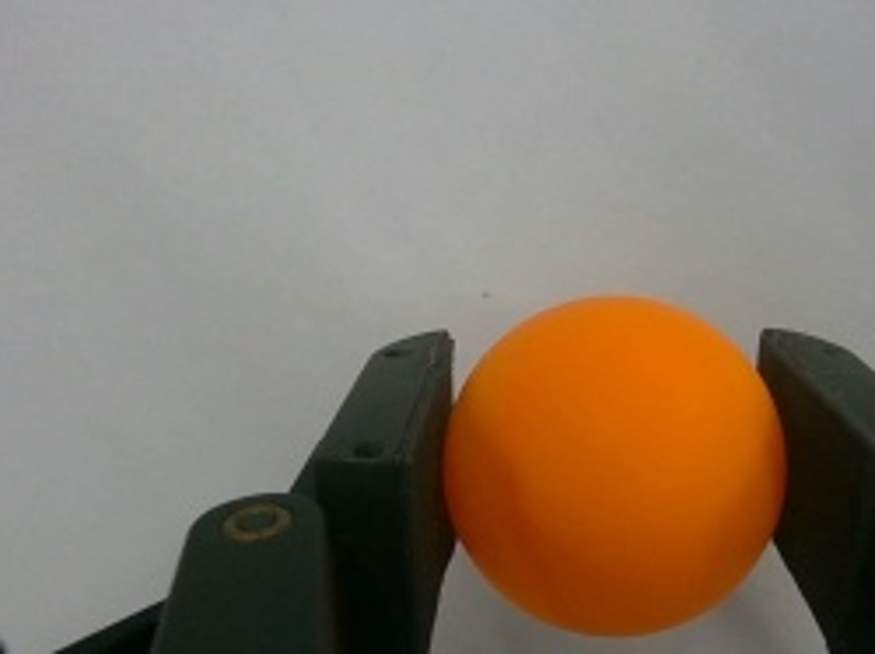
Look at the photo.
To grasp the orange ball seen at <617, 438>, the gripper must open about 4 cm.
